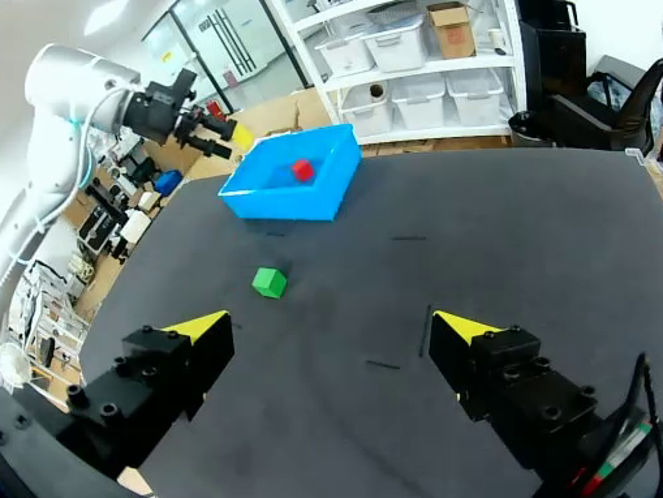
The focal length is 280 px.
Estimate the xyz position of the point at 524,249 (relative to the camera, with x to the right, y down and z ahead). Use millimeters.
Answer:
(218, 6, 258)

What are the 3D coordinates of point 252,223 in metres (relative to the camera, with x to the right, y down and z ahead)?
(-0.148, -0.045, 0.497)

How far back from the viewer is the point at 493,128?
46.51 inches

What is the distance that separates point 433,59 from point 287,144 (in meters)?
1.056

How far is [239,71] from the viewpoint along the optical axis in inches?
125.83

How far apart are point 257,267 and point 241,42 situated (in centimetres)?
386.1

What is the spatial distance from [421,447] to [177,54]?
4979 mm

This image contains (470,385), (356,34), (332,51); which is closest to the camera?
(470,385)

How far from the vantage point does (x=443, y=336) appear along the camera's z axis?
0.323 ft

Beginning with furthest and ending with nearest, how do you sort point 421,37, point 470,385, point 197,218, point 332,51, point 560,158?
point 332,51 > point 421,37 > point 197,218 > point 560,158 > point 470,385

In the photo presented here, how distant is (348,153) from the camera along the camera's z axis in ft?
1.418

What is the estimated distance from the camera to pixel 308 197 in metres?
0.384

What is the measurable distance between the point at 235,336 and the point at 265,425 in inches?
5.29

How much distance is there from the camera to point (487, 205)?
0.314 m

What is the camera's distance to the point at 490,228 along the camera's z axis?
0.966 feet

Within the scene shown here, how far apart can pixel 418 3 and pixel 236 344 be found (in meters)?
1.668

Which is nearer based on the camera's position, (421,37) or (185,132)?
(185,132)

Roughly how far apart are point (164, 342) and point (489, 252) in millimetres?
312

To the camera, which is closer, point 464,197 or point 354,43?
point 464,197

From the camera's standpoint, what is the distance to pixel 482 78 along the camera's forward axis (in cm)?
116.3

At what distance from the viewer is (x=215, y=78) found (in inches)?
132.21

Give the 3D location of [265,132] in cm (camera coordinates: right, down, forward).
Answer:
(-69.9, -119.0, 261.1)

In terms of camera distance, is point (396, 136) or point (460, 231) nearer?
point (460, 231)
